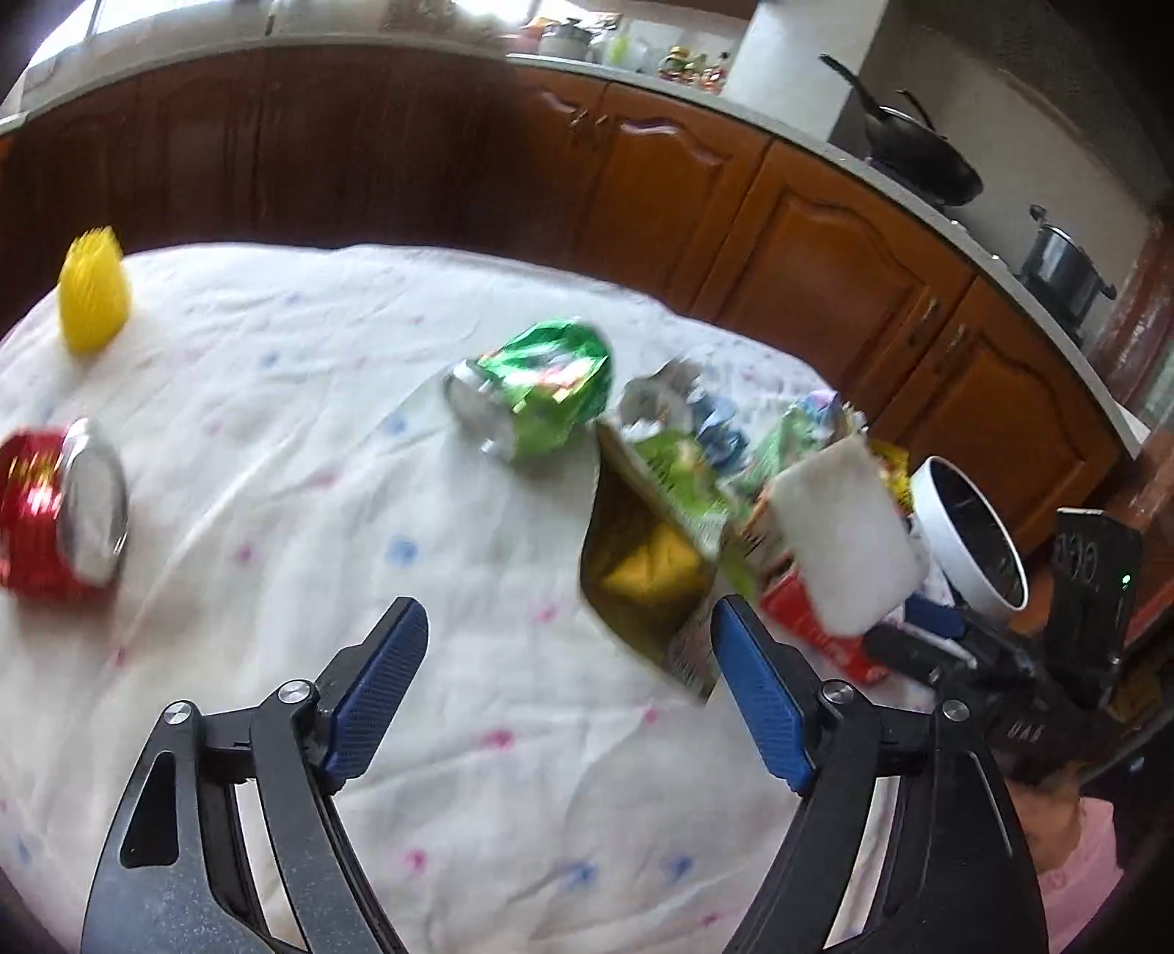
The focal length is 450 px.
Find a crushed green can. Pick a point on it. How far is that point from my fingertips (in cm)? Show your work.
Where the fingertips would meet: at (563, 600), depth ≈ 13.1 cm
Crushed green can: at (523, 395), depth ≈ 20.1 cm
Ahead = object depth - fingertip depth = 20.1 - 13.1 = 7.0 cm
Right of the fingertips ≈ -1.8 cm
Down from the fingertips ≈ -7.4 cm
Distance = sqrt(ahead^2 + right^2 + down^2) = sqrt(7.0^2 + (-1.8)^2 + (-7.4)^2) = 10.3 cm
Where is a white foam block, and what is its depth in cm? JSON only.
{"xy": [841, 525], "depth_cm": 16.1}
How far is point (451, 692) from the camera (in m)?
0.144
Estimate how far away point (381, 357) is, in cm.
24.7
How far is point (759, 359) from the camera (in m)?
0.402
